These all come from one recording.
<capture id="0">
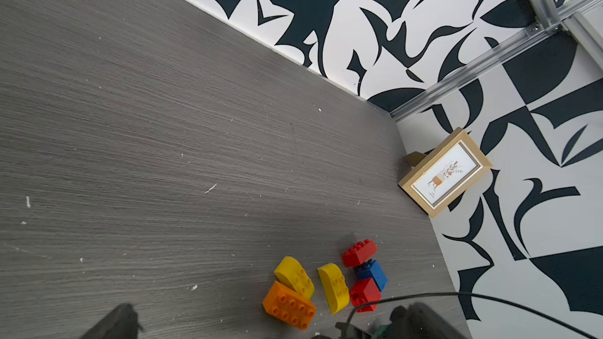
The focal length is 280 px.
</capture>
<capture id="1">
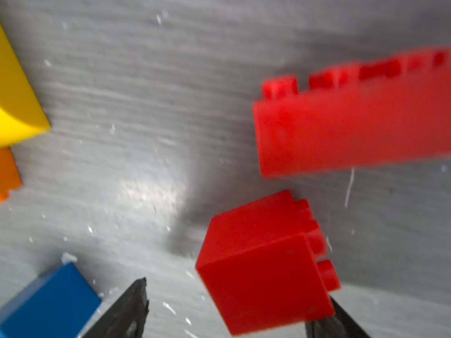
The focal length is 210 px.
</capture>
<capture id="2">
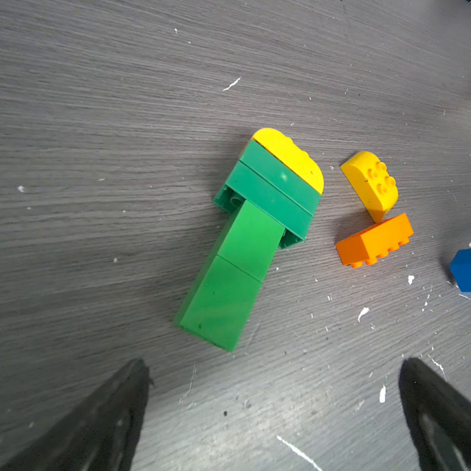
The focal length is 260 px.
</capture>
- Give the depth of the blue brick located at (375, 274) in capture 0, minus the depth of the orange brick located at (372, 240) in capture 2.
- 0.27 m
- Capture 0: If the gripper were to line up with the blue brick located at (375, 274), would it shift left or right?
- Right
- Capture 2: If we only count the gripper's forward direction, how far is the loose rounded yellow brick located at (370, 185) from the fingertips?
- Roughly 0.17 m
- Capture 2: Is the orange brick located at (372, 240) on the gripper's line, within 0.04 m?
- No
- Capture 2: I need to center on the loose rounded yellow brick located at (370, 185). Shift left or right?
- Right
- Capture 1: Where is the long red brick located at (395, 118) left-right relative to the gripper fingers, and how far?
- Right 0.04 m
